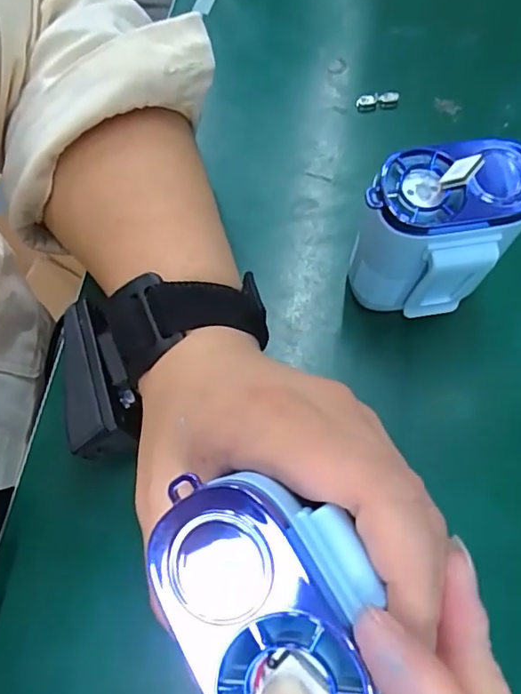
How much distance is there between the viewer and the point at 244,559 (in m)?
0.124

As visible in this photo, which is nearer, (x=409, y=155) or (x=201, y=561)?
(x=201, y=561)

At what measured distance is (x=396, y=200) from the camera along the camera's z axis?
0.217 meters

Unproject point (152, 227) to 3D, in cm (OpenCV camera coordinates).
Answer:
(-4.5, -4.9, 22.6)

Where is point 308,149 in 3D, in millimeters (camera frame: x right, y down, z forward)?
(29, -116, 324)

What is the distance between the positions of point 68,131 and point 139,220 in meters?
0.051

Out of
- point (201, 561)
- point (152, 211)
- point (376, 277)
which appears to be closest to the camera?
point (201, 561)

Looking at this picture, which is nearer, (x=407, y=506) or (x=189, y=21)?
(x=407, y=506)

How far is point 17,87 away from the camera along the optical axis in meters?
0.257

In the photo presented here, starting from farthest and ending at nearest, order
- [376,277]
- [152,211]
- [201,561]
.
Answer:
[376,277], [152,211], [201,561]

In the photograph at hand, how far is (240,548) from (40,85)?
22.2 centimetres

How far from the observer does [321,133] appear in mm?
328

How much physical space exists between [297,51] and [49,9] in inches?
6.24

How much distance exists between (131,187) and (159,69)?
0.173 feet

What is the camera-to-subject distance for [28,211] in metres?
0.260

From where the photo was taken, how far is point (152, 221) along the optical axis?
0.227 metres

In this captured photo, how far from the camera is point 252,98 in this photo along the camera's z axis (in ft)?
1.111

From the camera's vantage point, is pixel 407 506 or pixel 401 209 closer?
pixel 407 506

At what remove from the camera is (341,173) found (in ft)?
1.047

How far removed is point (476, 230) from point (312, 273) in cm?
9.7

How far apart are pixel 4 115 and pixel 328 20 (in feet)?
0.738

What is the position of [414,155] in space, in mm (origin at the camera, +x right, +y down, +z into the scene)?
(62, -76, 219)

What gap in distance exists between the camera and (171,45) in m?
0.236
